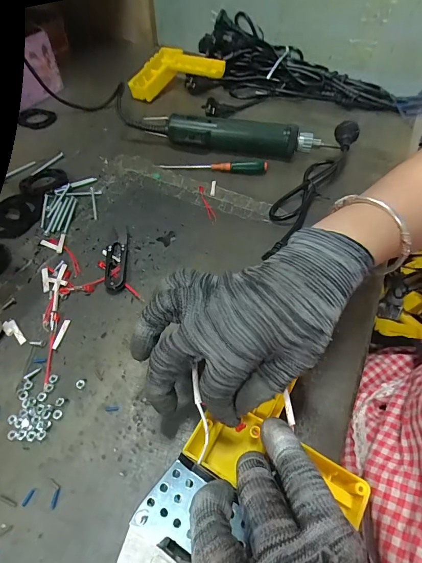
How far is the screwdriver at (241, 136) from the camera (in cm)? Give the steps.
Edges: (165, 131), (339, 147)
True span parallel to the image plane ≈ 25.1 cm
Span in pixels = √((339 - 165)² + (147 - 131)²) = 175 px
Focal length ≈ 330 px
Distance from the camera = focal length × true span / span in pixels = 330 × 25.1 / 175 = 47.3 cm
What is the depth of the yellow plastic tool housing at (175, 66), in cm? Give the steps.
Edges: (130, 93), (225, 61)
True span parallel to the image plane ≈ 17.9 cm
Span in pixels = √((225 - 130)² + (93 - 61)²) = 100 px
Distance from the camera = focal length × true span / span in pixels = 330 × 17.9 / 100 = 59.1 cm
